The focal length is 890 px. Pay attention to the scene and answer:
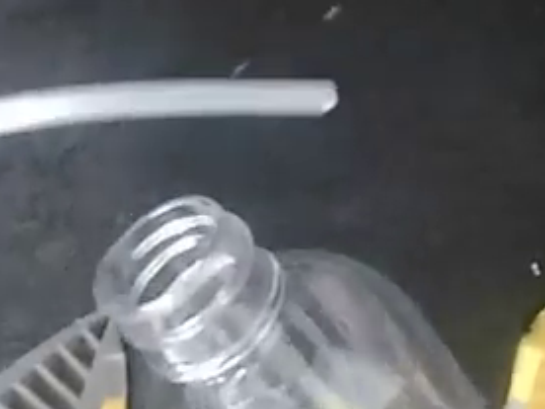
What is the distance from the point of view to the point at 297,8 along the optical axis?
0.13 m

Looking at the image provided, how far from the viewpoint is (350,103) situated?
136mm

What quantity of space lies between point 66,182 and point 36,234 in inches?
0.45

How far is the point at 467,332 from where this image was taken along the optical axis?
0.16 m

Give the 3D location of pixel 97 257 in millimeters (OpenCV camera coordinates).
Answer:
(-29, 9, 150)

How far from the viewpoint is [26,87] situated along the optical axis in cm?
13.4

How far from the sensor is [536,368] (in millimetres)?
121

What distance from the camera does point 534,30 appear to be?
0.430 ft

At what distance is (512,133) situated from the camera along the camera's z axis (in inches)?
5.47

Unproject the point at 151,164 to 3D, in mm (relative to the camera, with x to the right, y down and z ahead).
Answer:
(-19, -6, 141)

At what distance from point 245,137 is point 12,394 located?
0.173 feet

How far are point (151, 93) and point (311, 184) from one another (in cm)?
2.9

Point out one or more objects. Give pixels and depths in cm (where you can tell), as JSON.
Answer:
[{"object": "thin white spray tube", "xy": [24, 117], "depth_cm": 13.7}, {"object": "uncapped clear bottle", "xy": [279, 394]}]

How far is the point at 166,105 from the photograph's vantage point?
0.14m

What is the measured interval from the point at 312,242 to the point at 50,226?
44 mm
